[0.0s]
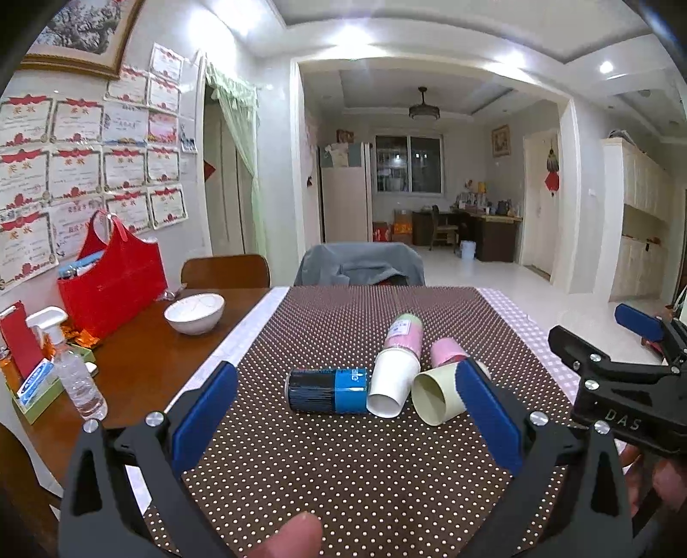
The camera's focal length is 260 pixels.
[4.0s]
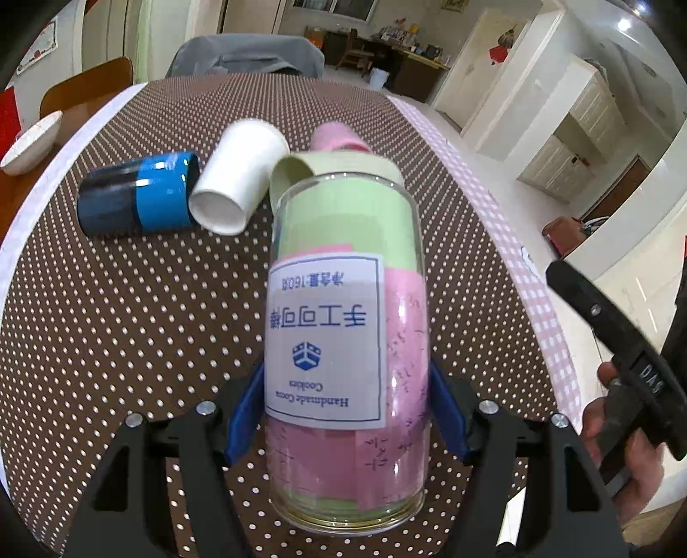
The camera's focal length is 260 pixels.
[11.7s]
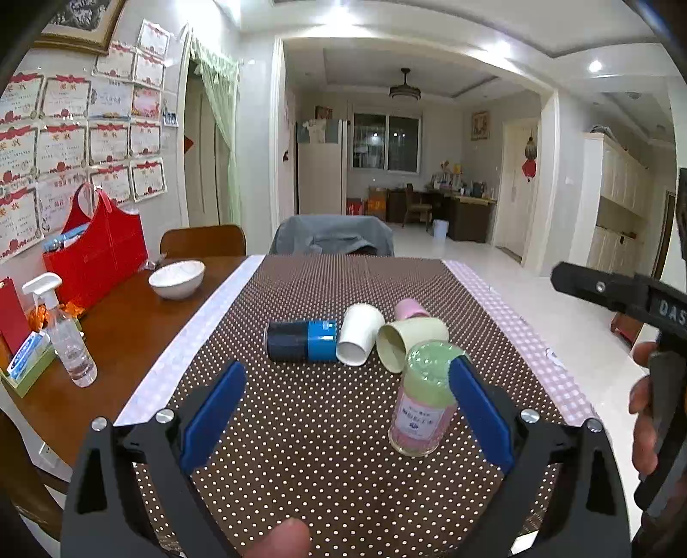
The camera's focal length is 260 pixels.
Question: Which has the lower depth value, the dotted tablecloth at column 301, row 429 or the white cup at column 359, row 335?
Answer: dotted tablecloth

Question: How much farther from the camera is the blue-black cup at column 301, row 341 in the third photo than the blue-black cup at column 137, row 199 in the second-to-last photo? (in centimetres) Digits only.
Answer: 24.5

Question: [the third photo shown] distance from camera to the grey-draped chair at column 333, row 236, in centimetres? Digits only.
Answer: 109.7

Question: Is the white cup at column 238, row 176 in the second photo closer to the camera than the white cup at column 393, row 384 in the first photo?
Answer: Yes.

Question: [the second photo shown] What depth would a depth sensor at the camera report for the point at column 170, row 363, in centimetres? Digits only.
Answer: 14.4

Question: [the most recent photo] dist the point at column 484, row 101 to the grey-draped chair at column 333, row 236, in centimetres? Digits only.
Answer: 450.3

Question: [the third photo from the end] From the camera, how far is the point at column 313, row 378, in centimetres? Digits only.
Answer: 34.2

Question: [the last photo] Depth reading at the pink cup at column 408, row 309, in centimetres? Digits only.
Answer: 47.2

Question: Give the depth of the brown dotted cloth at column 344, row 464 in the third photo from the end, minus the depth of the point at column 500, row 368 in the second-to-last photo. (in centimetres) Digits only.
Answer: 5.3

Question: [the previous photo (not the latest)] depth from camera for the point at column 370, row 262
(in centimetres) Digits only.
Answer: 7.7

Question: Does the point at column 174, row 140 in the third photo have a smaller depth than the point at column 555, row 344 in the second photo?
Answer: No.

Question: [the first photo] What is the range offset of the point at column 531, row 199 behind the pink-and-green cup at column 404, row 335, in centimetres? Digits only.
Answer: 270.0

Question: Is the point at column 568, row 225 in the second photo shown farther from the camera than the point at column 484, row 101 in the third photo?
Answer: No.

